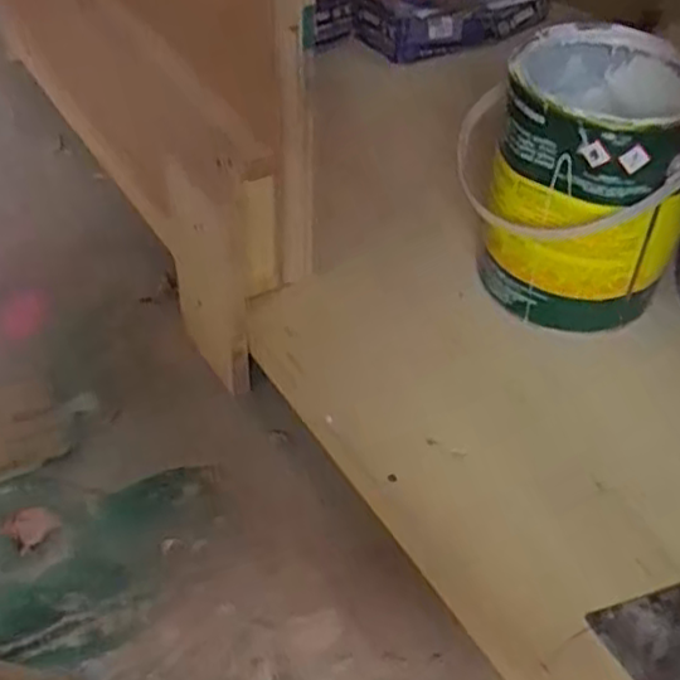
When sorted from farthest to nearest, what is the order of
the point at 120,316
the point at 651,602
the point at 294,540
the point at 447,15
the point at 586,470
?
the point at 447,15 → the point at 120,316 → the point at 294,540 → the point at 586,470 → the point at 651,602

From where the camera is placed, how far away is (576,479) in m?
0.609

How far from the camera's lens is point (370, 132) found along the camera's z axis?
48.34 inches

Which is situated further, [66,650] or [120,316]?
[120,316]

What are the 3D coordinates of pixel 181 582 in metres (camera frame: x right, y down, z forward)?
(-0.126, 0.193, 0.658)

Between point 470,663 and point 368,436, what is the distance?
7.37 inches

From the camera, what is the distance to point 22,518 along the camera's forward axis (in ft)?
2.252

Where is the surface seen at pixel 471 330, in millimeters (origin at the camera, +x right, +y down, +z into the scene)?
(114, -8, 714)

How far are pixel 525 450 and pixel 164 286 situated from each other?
17.22 inches

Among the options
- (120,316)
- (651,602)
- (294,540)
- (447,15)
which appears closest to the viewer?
(651,602)

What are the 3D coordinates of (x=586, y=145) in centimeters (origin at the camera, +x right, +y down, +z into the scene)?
(17.6, -13.9, 59.2)

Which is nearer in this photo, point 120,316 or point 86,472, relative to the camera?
point 86,472

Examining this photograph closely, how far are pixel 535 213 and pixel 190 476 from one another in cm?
36.7

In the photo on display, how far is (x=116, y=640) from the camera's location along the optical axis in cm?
62.3

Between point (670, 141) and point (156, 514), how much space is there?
50.0cm

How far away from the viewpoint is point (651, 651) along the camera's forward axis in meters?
0.517

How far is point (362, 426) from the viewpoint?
64.9 cm

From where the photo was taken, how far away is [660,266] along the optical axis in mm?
683

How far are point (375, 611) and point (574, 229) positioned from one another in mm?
334

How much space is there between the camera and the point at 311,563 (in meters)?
0.676

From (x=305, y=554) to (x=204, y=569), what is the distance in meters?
0.082

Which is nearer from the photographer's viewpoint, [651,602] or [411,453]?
[651,602]

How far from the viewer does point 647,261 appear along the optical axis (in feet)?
2.197
